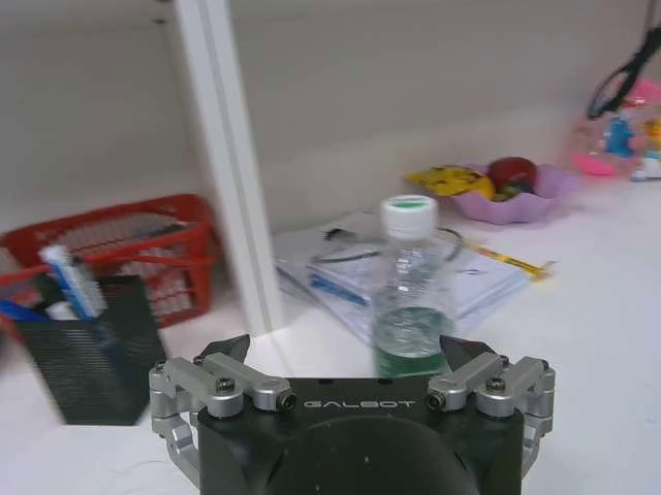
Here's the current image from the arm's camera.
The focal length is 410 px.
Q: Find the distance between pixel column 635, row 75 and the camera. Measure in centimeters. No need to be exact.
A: 51 cm
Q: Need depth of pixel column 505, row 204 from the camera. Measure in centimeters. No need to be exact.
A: 59 cm
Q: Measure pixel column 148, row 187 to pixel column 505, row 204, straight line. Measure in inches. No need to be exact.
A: 20 in
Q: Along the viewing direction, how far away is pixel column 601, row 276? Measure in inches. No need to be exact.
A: 18 in
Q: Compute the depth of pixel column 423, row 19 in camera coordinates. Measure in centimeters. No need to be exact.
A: 62 cm
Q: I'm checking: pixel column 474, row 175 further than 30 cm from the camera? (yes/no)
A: Yes
